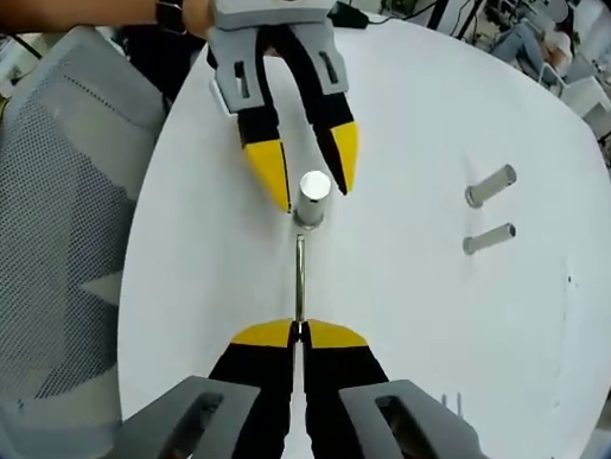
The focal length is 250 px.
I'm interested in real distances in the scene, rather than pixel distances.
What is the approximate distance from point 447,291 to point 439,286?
0.037 feet

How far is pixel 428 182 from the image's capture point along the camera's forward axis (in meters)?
0.23

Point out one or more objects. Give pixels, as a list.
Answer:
- cotter pin (300,273)

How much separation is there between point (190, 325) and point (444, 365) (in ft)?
0.76

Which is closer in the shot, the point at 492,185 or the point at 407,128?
the point at 492,185

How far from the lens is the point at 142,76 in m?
0.20

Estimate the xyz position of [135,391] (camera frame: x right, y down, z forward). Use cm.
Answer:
(-15.3, 15.6, 15.6)

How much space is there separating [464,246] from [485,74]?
365 millimetres

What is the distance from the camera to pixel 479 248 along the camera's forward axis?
0.650ft

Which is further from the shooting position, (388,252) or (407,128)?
(407,128)

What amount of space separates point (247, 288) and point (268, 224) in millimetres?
56

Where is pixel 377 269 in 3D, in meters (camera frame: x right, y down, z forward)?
(0.061, 0.035, 0.206)

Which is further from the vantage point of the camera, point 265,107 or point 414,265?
point 414,265

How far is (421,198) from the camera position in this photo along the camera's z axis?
227mm

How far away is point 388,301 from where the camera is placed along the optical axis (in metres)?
0.20

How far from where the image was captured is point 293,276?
0.656ft

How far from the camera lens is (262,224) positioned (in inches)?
8.25

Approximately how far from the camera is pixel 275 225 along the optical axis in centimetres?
21.0
